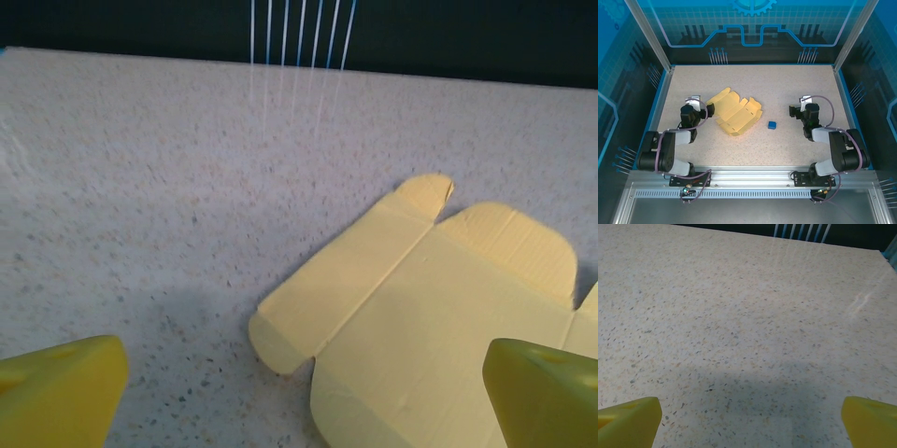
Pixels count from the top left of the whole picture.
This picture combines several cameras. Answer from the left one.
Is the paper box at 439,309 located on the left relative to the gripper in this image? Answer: no
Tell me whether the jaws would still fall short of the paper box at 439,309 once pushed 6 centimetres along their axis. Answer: yes
